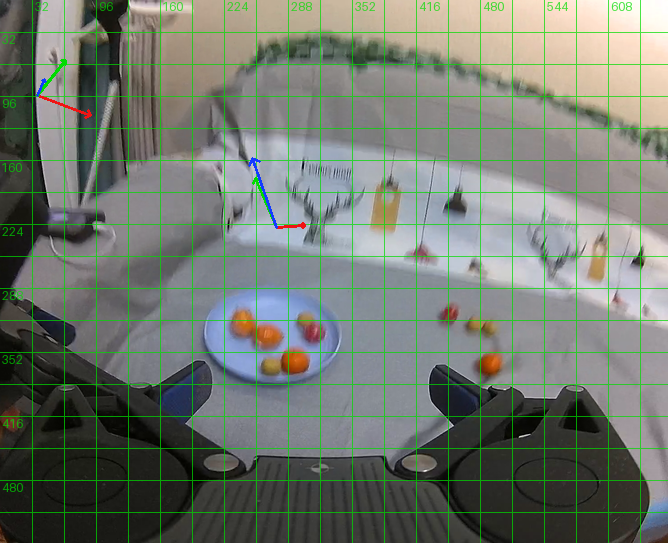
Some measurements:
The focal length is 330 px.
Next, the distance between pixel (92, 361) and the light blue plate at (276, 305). 30.1 cm
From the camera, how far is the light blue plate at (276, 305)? 54.2 cm
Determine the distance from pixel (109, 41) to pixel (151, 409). 99.3 cm
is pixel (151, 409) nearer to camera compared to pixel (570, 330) yep
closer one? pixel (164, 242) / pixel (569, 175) pixel (164, 242)
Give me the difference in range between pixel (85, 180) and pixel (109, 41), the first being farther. 25.5 cm
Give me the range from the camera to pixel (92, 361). 34.0 cm
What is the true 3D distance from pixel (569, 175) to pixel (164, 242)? 91.3 cm
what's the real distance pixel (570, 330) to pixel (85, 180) 138.1 cm
